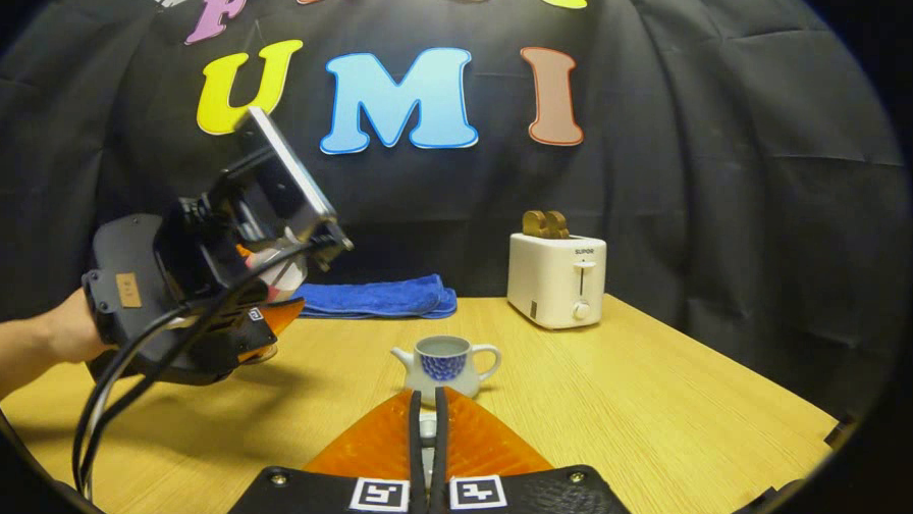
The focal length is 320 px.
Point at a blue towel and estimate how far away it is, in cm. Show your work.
Position in the image: (416, 297)
Edge pixels: (304, 298), (455, 296)
Apparent span = √((455 - 304)² + (298 - 296)²) = 151 px
Physical span ≈ 30.9 cm
Depth = focal length · physical span / apparent span = 320 · 30.9 / 151 = 65.5 cm
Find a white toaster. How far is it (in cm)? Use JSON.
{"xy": [556, 266], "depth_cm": 48.0}
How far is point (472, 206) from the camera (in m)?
0.705
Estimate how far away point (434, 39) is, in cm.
65.7
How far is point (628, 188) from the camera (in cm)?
67.4
